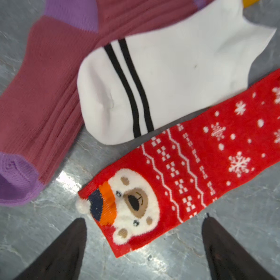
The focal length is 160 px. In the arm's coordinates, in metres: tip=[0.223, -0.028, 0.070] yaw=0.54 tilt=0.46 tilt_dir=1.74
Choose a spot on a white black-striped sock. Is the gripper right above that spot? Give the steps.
White black-striped sock: pixel (157, 80)
Spot straight below the gripper: (130, 194)
Gap right in the image: about 0.026 m
Gap up in the image: about 0.099 m
Image right, in the arm's axes = (cos(yaw), sin(yaw)) = (cos(0.54), sin(0.54)) = (0.858, 0.514)
Image up, in the arm's axes = (-sin(yaw), cos(yaw)) = (-0.514, 0.858)
Move = gap right * image right + gap up * image up = 0.026 * (0.858, 0.514) + 0.099 * (-0.514, 0.858) = (-0.029, 0.098) m
New position = tip + move = (0.223, -0.028) + (-0.029, 0.098) = (0.194, 0.070) m
Distance to move = sqrt((-0.029)^2 + 0.098^2) = 0.102 m
Lined up (within 0.02 m)? 0.102 >= 0.02, so no
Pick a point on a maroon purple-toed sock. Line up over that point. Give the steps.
Maroon purple-toed sock: pixel (40, 101)
Spot straight below the gripper: (130, 194)
Gap right in the image: about -0.075 m
Gap up in the image: about 0.077 m
Image right, in the arm's axes = (cos(yaw), sin(yaw)) = (cos(0.54), sin(0.54)) = (0.858, 0.514)
Image up, in the arm's axes = (-sin(yaw), cos(yaw)) = (-0.514, 0.858)
Move = gap right * image right + gap up * image up = -0.075 * (0.858, 0.514) + 0.077 * (-0.514, 0.858) = (-0.104, 0.028) m
New position = tip + move = (0.223, -0.028) + (-0.104, 0.028) = (0.119, 0.000) m
Distance to move = sqrt((-0.104)^2 + 0.028^2) = 0.108 m
Already lined up (within 0.02 m)? 0.108 >= 0.02, so no
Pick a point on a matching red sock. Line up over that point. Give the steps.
Matching red sock: pixel (206, 155)
Spot straight below the gripper: (130, 194)
Gap right in the image: about 0.073 m
Gap up in the image: about 0.032 m
Image right, in the arm's axes = (cos(yaw), sin(yaw)) = (cos(0.54), sin(0.54)) = (0.858, 0.514)
Image up, in the arm's axes = (-sin(yaw), cos(yaw)) = (-0.514, 0.858)
Move = gap right * image right + gap up * image up = 0.073 * (0.858, 0.514) + 0.032 * (-0.514, 0.858) = (0.046, 0.065) m
New position = tip + move = (0.223, -0.028) + (0.046, 0.065) = (0.269, 0.037) m
Distance to move = sqrt(0.046^2 + 0.065^2) = 0.080 m
Already lined up (within 0.02 m)? 0.080 >= 0.02, so no
